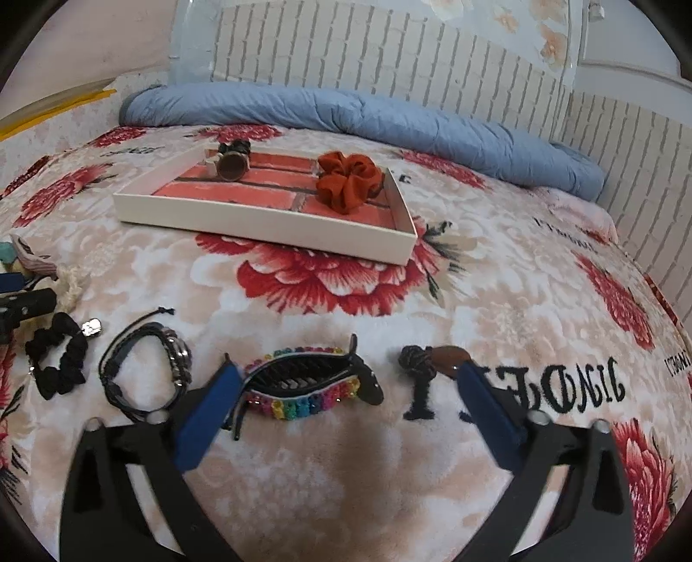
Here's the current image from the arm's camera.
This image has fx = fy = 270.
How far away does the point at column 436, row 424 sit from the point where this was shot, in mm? Close to 134 mm.
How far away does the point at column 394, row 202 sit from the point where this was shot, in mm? Close to 333 mm.
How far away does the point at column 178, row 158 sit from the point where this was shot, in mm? Close to 312 mm.
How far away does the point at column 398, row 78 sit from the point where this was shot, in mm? Close to 915 mm.
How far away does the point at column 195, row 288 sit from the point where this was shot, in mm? Close to 183 mm.
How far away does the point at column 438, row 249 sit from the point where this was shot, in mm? Close to 299 mm.
